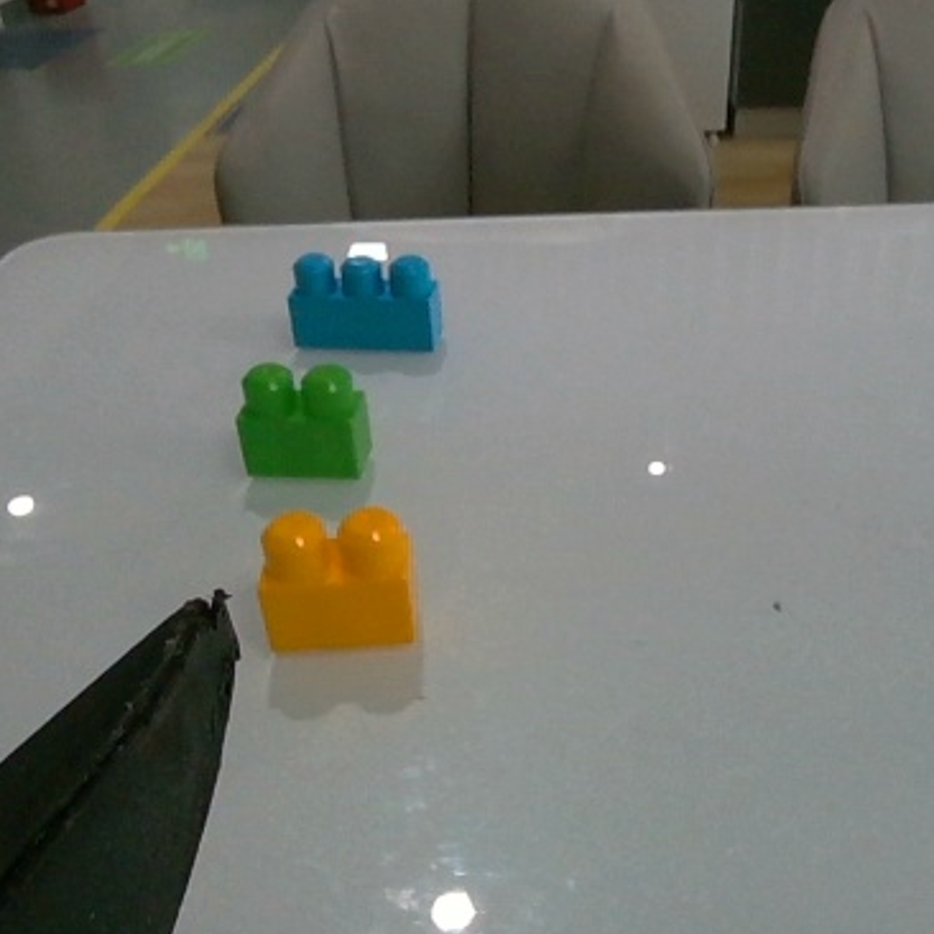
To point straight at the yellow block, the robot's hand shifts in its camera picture down.
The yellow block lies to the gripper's left.
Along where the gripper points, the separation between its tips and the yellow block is 24.5 cm.
